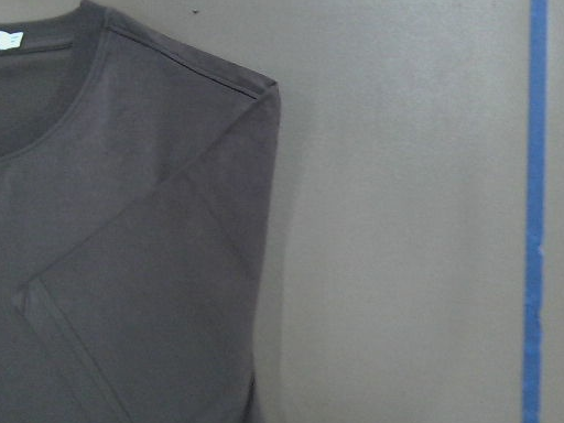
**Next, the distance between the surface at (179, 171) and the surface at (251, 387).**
roughly 14.2 centimeters

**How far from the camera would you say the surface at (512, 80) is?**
Approximately 31.1 centimeters.

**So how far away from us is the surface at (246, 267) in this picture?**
Roughly 31.7 centimeters from the viewpoint.

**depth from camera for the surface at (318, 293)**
Somewhere near 31.1 centimeters.

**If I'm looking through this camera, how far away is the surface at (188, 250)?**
Looks like 32.1 centimeters.

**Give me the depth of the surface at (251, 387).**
Close to 30.9 centimeters.

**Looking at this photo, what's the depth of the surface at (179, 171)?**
32.7 centimeters from the camera.

